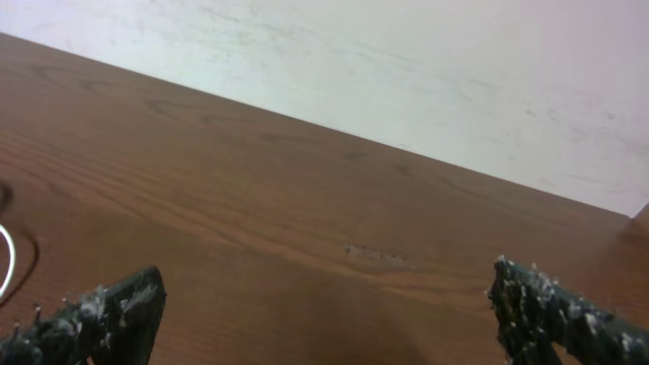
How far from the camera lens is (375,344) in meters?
0.27

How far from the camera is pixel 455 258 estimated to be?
0.39 m

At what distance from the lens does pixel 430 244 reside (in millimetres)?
398

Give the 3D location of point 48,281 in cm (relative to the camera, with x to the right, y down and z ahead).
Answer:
(-20.8, 7.6, 24.8)

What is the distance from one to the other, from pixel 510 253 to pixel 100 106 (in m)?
0.60

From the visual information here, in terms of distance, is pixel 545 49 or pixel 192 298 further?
pixel 545 49

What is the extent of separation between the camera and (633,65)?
479 mm

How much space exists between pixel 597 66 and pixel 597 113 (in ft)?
0.25

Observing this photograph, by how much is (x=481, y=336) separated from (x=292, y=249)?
0.20m

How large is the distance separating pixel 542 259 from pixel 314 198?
31.0 centimetres

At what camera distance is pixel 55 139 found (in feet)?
1.29

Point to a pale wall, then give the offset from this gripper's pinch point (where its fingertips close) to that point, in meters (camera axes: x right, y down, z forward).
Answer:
(407, 61), offset (0.136, -0.225, 0.426)

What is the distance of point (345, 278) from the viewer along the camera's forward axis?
32.3cm

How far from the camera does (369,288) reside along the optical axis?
1.047 ft

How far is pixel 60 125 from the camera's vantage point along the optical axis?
1.376 feet

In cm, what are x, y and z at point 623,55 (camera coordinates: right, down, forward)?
(43.9, -18.3, 47.5)

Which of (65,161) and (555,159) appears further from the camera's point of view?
(555,159)

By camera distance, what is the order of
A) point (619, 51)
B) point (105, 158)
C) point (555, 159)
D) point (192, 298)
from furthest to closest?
point (555, 159) > point (619, 51) > point (105, 158) > point (192, 298)
